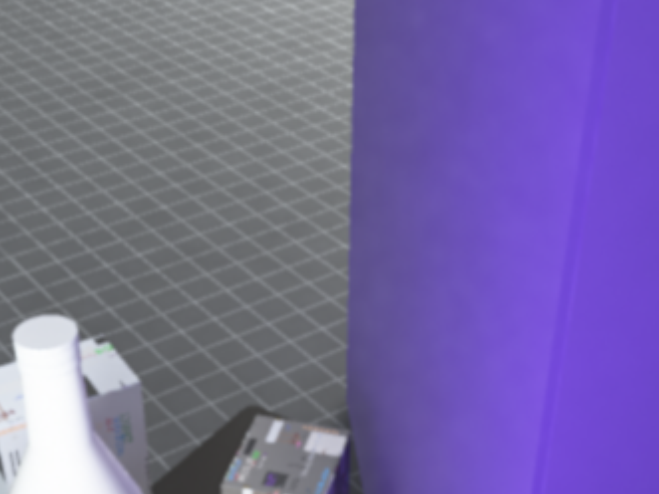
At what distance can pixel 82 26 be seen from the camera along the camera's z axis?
1.769 meters

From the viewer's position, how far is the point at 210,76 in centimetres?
161.8

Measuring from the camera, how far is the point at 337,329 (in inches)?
43.93

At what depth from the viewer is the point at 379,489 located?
0.829 metres

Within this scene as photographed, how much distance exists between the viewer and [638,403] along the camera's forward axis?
15.56 inches

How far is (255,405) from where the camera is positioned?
3.293 ft

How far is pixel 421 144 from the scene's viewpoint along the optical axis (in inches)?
24.02
